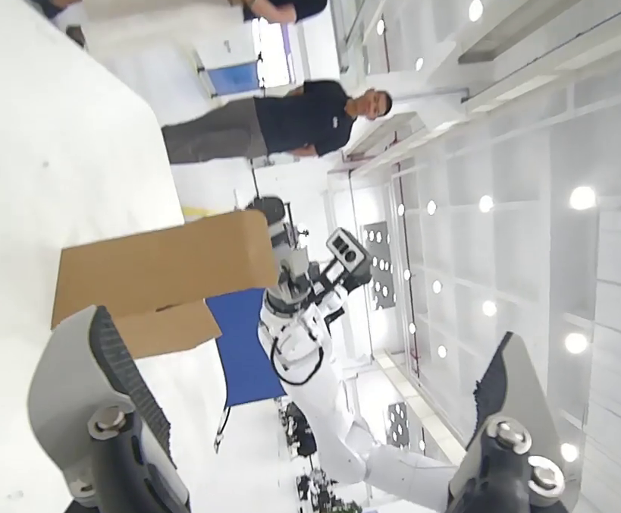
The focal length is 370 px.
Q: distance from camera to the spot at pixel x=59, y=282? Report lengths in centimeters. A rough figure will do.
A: 30 centimeters, roughly.
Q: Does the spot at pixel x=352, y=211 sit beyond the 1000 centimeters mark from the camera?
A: nope
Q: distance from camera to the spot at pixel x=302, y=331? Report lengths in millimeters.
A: It's about 522 millimeters away.
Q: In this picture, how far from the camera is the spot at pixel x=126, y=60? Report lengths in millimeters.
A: About 2805 millimeters.
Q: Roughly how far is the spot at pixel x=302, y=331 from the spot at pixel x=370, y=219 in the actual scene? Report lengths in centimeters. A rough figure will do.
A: Close to 690 centimeters.
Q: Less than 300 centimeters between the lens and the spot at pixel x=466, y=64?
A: nope
